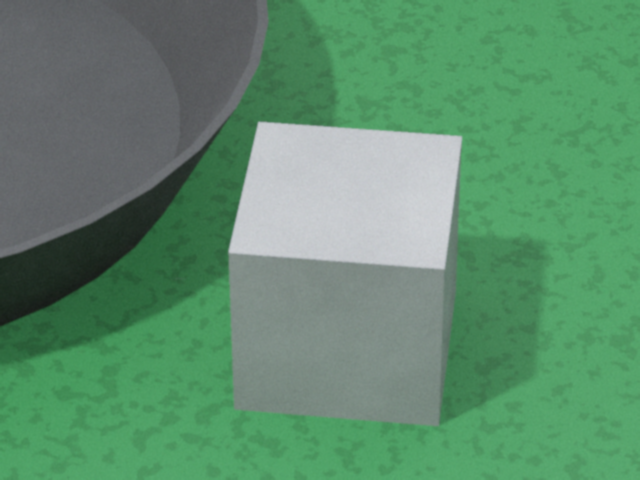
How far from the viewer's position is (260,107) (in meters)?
0.800

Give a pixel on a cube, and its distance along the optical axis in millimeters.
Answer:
(345,273), 663 millimeters

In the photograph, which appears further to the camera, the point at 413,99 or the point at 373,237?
the point at 413,99

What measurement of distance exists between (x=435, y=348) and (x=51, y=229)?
13.3cm

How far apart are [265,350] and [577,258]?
11.0 cm

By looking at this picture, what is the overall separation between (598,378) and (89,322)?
0.461 ft

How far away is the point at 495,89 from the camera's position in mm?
807

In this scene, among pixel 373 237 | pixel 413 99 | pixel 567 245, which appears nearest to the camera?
pixel 373 237

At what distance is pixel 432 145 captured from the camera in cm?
69.7

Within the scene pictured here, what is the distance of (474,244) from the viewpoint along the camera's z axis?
750 mm

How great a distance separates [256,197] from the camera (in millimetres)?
680

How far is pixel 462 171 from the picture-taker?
0.776 metres

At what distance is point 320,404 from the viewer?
693 mm

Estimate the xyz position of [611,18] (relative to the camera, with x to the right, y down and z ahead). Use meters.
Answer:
(0.093, -0.070, 0.836)

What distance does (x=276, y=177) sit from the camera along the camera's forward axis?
0.687 m

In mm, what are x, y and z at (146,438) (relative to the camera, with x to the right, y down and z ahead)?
(-46, 52, 690)

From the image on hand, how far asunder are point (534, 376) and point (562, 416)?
17mm
